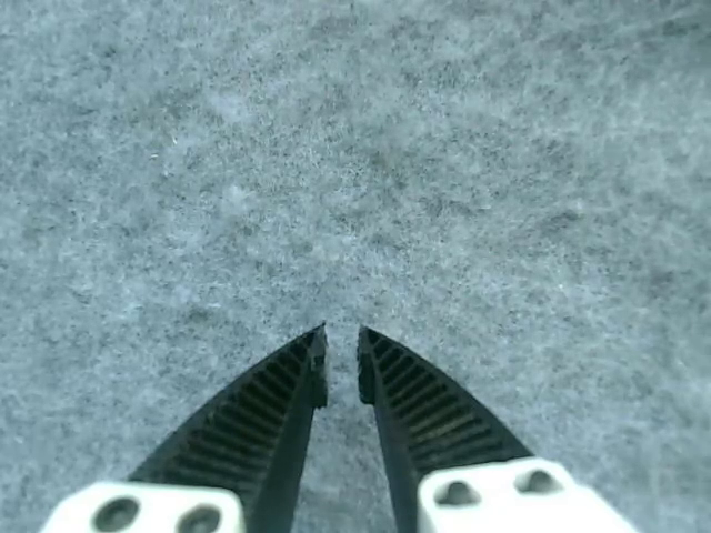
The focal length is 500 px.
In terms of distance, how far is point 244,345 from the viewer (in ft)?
0.447

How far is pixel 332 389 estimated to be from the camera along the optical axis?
134 mm

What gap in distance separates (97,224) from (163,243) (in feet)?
0.068

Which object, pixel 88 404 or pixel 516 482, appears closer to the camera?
pixel 516 482

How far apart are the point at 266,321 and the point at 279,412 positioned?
0.042m

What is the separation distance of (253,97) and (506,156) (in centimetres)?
7.1

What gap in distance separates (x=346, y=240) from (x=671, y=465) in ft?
0.323

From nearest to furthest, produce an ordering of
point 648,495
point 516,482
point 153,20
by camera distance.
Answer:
point 516,482, point 648,495, point 153,20

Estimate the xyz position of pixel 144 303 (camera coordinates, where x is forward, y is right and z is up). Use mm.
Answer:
(140, -59, -10)

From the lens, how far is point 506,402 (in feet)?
0.421

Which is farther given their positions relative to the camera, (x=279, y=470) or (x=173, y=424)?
(x=173, y=424)

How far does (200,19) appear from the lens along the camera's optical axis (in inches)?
5.67

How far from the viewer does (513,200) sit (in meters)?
0.133

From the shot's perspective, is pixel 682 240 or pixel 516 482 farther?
pixel 682 240

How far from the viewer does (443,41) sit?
13.5cm

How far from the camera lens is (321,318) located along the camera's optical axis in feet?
0.444

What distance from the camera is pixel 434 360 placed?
131 mm

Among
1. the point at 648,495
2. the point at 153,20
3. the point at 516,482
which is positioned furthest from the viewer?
the point at 153,20

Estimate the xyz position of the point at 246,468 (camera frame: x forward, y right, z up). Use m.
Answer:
(0.082, -0.018, -0.033)

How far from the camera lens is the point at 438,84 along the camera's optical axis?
0.443 feet

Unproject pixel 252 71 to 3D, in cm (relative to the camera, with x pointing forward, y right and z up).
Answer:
(14.1, -2.9, 5.5)

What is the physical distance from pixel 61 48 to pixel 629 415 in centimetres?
18.8
